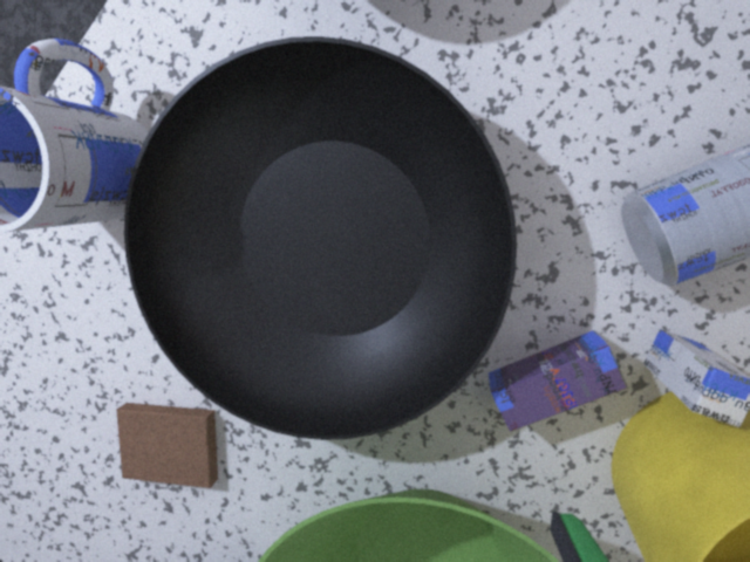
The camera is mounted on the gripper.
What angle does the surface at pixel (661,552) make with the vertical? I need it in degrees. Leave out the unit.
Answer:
0
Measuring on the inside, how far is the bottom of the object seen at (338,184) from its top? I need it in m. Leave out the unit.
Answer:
0.051
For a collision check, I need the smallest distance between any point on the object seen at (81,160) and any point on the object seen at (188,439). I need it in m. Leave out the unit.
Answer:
0.131
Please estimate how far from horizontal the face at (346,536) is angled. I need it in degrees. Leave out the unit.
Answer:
60
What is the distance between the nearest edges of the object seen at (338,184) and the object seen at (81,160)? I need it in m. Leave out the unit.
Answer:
0.015
